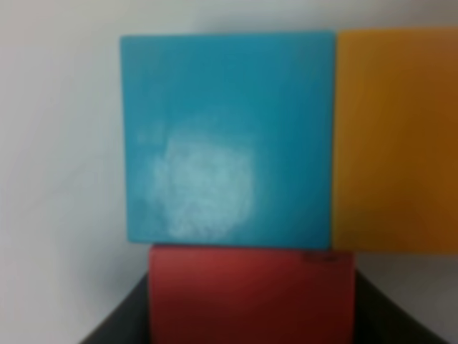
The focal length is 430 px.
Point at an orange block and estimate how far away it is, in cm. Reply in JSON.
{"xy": [396, 140], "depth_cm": 8.7}
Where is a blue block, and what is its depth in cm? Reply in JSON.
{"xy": [227, 140], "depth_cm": 9.0}
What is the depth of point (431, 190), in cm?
8.8
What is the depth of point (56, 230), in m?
0.147
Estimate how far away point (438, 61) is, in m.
0.084
